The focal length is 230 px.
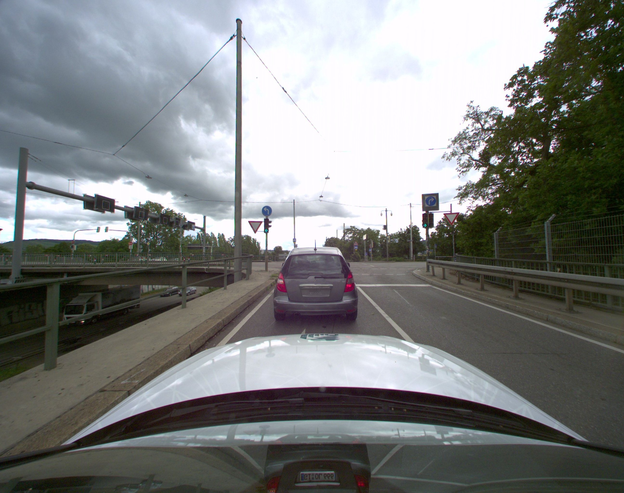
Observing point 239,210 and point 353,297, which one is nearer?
point 353,297

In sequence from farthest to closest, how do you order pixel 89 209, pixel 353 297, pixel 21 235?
1. pixel 89 209
2. pixel 21 235
3. pixel 353 297

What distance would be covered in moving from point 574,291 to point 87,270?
23209mm

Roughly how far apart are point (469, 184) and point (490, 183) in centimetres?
221

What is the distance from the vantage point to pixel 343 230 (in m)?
75.1

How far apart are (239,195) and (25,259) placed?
16908 mm

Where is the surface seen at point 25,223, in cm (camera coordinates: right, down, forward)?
(-1910, -140, 1534)

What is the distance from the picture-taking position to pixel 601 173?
8640 mm

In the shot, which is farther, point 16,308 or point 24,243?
point 16,308

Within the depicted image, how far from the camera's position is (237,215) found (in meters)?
10.2

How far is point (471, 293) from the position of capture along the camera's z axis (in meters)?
7.21

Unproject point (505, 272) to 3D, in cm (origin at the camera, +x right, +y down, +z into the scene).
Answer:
(535, 78, 661)

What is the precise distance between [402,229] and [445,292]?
146 ft

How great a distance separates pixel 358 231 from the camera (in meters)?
71.4

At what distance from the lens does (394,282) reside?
10.4 meters

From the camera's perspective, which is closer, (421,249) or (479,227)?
(479,227)

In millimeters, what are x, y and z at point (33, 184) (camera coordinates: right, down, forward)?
(-19258, -4104, 15879)

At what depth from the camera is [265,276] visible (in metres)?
11.2

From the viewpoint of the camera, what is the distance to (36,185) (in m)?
15.9

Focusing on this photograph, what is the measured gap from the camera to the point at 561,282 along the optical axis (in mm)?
5030

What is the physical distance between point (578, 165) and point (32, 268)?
28.5 metres

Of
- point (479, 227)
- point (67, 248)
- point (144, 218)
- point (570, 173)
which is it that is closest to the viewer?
point (570, 173)

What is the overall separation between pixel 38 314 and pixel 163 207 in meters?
56.7
